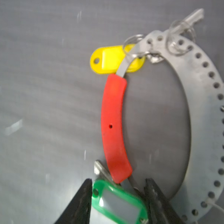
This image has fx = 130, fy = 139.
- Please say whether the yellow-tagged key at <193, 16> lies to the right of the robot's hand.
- Yes
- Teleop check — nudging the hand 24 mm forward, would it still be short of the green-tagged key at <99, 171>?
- No
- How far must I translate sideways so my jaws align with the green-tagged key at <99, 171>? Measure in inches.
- Left 0.6 in
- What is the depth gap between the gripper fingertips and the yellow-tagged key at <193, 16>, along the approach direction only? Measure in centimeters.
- 6.2 cm
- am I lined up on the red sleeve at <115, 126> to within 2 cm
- No
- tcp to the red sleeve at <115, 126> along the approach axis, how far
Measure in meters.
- 0.025 m
